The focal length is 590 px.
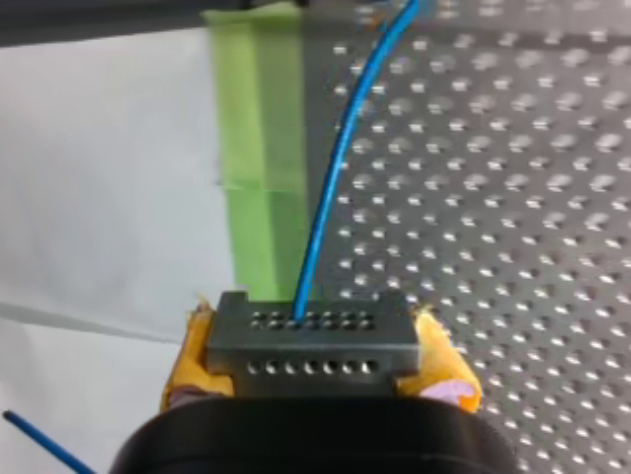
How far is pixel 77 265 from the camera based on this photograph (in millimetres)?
413

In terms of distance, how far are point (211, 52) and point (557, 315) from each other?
237 mm

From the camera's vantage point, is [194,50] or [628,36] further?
[194,50]

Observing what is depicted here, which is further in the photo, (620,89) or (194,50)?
(194,50)

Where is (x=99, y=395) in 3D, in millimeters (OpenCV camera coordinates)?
(-168, 124, 458)

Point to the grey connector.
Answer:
(314, 326)

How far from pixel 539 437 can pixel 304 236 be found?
18.7 centimetres

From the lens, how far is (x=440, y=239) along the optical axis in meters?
0.330

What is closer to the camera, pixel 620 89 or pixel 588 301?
pixel 620 89

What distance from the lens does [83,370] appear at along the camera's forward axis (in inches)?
17.72

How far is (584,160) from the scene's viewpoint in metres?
0.296

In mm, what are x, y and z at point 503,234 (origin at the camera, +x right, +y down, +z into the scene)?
(100, -1, 320)

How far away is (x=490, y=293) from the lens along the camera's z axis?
1.096ft

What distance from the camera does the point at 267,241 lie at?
361 mm

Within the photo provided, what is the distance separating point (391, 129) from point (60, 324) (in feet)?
0.952

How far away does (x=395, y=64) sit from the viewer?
0.303 meters

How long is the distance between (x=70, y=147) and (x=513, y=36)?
0.268 metres

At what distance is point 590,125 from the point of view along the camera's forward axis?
0.290 meters
